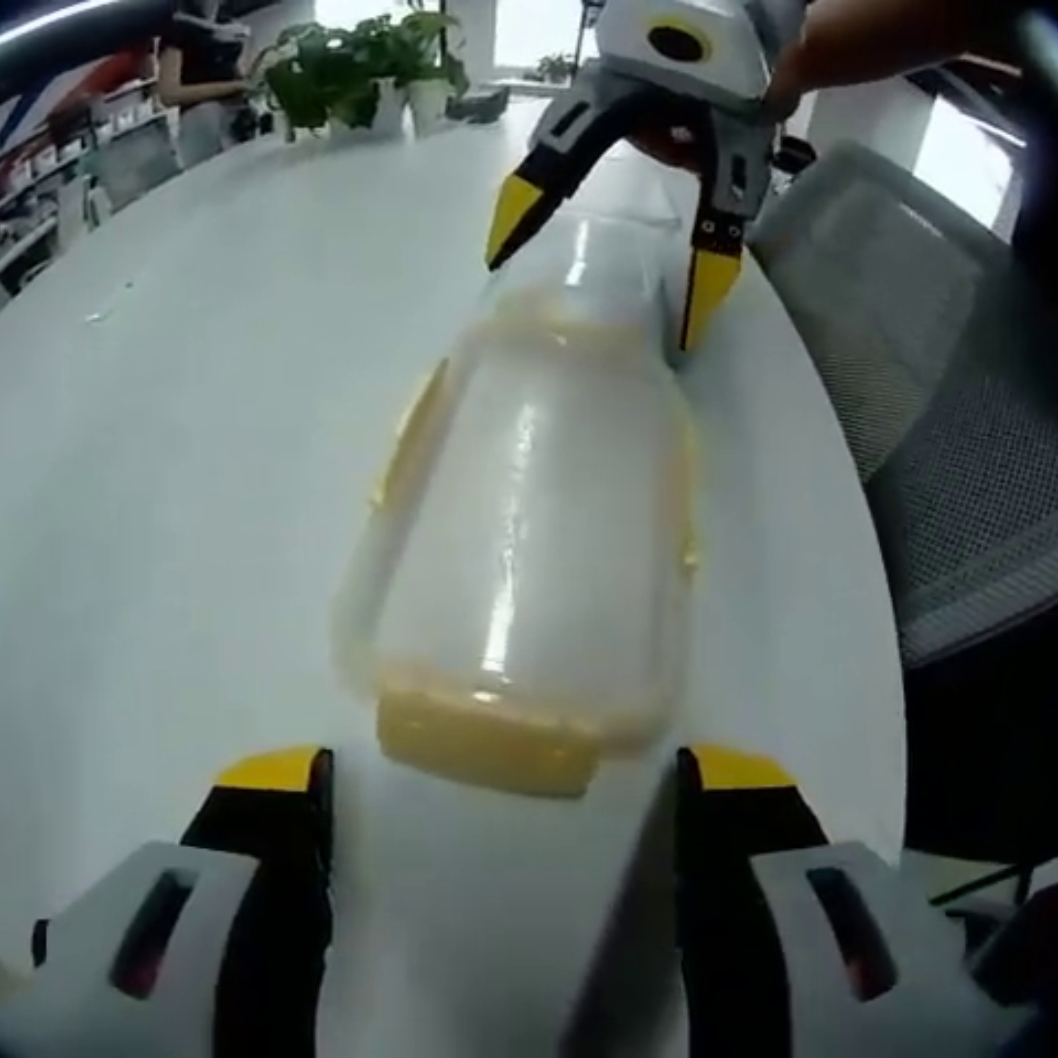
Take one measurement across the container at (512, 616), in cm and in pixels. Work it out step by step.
Actual size ≈ 12.2 cm
Edge pixels: (377, 488), (693, 519)
Size in the image = √((693 - 377)² + (519 - 488)²) = 318 px
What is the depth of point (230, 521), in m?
0.161
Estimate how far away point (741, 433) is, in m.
0.204
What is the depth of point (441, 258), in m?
0.277
